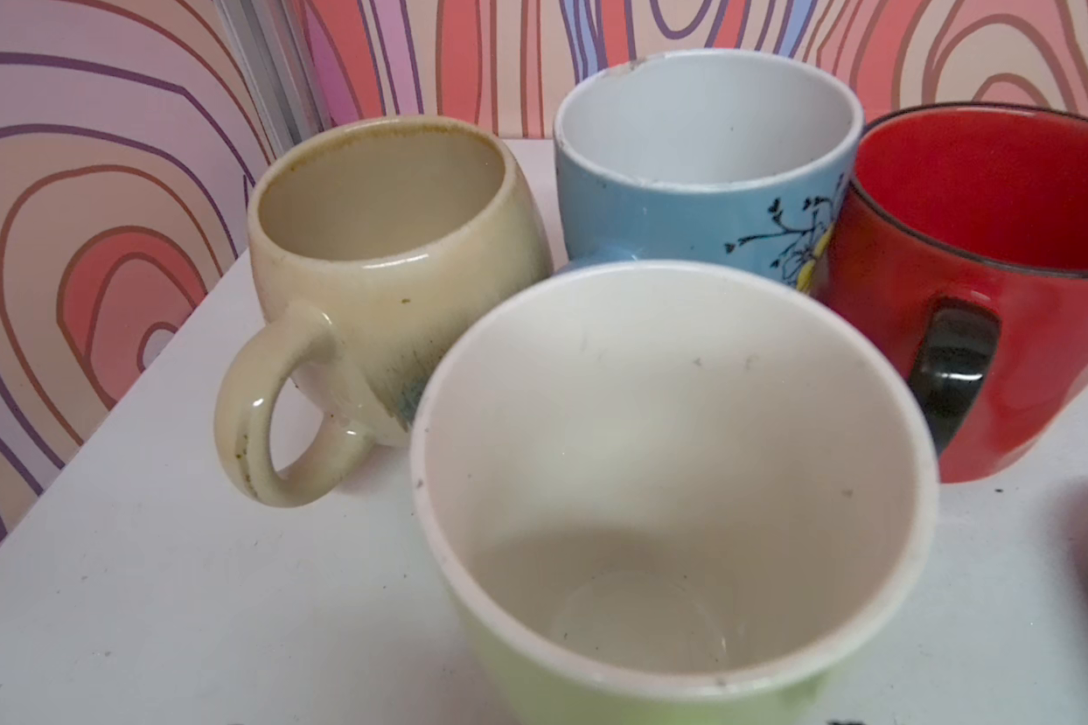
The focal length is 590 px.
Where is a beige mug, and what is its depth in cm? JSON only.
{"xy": [353, 269], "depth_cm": 15.7}
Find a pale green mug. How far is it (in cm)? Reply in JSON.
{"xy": [580, 411], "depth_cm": 13.5}
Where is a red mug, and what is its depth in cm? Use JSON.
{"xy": [1023, 226], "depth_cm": 19.7}
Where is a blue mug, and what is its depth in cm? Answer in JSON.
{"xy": [703, 142], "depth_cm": 19.4}
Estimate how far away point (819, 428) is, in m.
0.11
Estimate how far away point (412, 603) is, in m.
0.19
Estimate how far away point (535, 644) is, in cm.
7.4
